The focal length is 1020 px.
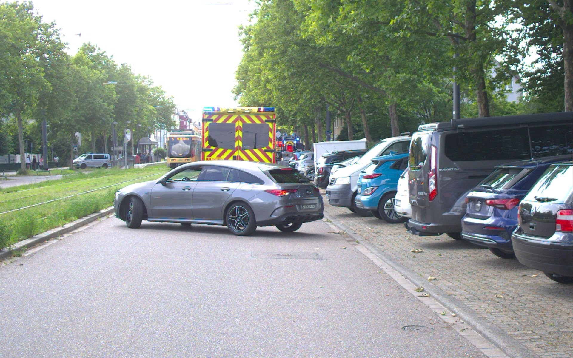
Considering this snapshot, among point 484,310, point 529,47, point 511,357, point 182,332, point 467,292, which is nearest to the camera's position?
point 511,357

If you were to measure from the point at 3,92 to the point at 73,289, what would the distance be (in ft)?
210

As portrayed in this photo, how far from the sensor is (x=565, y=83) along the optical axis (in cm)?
3594

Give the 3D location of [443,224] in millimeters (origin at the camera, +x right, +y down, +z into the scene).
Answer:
(2505, 774, 16078)

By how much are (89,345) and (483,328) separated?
345cm

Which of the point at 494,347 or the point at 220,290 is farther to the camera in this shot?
the point at 220,290

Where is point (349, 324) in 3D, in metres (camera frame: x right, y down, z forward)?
(0.60, 1.37, 9.49)

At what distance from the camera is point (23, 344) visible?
326 inches

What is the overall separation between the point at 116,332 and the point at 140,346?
0.60 metres

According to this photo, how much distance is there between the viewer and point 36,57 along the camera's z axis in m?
77.4

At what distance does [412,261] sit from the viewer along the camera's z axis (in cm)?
1510

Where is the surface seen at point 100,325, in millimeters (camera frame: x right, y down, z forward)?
(-1673, 1352, 9284)

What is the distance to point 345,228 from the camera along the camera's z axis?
2188 centimetres

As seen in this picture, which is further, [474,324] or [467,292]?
[467,292]

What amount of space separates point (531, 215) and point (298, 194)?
29.1 ft

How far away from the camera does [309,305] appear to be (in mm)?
10546

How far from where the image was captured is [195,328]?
30.0 ft

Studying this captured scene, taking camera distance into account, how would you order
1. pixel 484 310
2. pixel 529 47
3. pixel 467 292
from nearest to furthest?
pixel 484 310 < pixel 467 292 < pixel 529 47

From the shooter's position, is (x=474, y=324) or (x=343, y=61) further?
(x=343, y=61)

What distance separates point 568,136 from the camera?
53.1 feet

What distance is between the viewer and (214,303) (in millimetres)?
10624

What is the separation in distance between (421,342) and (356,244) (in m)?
9.66

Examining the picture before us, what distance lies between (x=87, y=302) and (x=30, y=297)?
28.4 inches
